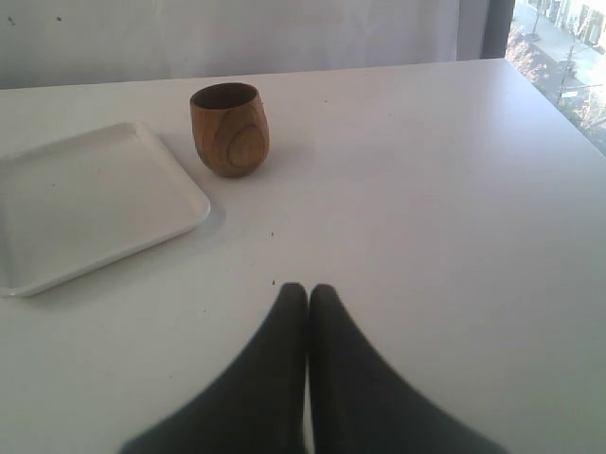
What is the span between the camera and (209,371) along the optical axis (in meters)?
0.301

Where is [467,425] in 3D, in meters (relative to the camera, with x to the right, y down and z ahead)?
(0.091, 0.121, 0.260)

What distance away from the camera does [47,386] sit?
301 millimetres

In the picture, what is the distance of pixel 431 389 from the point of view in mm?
279

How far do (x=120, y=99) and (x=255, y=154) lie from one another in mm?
331

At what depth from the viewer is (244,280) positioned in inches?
14.41

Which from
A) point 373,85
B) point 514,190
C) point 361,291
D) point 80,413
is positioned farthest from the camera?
point 373,85

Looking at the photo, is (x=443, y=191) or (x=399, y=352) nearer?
(x=399, y=352)

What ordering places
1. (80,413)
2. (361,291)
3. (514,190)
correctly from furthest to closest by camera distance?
1. (514,190)
2. (361,291)
3. (80,413)

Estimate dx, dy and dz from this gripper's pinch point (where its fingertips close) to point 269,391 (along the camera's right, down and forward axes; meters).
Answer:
(-0.006, -0.006, -0.049)

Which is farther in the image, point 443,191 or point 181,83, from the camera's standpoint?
point 181,83

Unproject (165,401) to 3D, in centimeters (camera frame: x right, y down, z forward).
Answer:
(-8.3, 11.9, 28.6)

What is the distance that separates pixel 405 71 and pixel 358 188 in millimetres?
337

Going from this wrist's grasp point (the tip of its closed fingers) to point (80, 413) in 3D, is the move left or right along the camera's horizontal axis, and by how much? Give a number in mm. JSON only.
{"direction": "left", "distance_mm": 134}

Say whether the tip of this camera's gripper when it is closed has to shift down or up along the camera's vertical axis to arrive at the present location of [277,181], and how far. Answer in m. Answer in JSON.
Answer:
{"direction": "up", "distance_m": 0.059}

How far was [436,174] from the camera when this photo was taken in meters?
0.473

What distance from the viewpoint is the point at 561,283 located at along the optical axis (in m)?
0.341

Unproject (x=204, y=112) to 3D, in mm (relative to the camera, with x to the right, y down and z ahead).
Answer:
(-97, -92, 463)

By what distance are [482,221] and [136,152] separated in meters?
0.391

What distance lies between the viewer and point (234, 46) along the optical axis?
0.787 m

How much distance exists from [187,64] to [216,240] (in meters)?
0.490

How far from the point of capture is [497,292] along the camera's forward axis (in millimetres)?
338

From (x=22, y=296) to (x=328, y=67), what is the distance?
60.3cm

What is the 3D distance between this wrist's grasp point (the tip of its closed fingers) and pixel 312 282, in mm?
241

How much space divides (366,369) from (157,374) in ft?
0.851

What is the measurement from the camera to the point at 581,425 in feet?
0.836

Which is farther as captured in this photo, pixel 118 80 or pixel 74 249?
pixel 118 80
